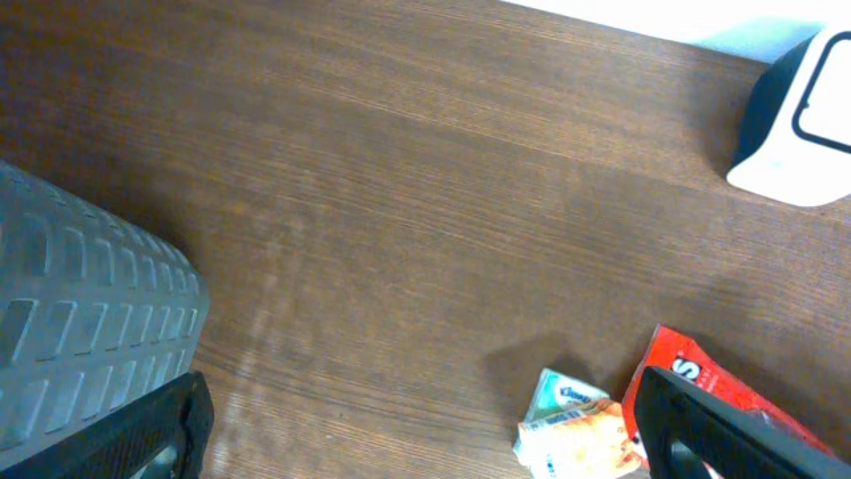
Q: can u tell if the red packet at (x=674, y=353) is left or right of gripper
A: Right
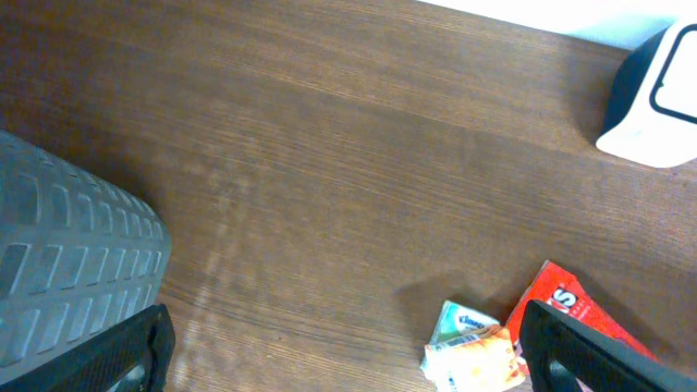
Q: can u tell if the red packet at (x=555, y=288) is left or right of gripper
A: Right
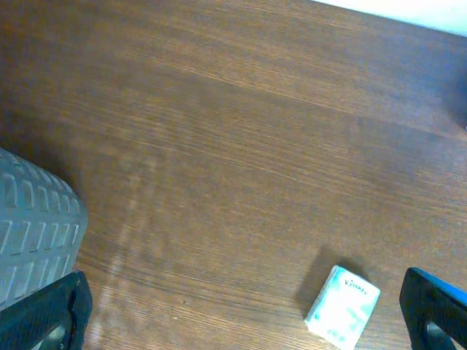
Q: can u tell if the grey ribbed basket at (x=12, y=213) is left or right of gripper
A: Left
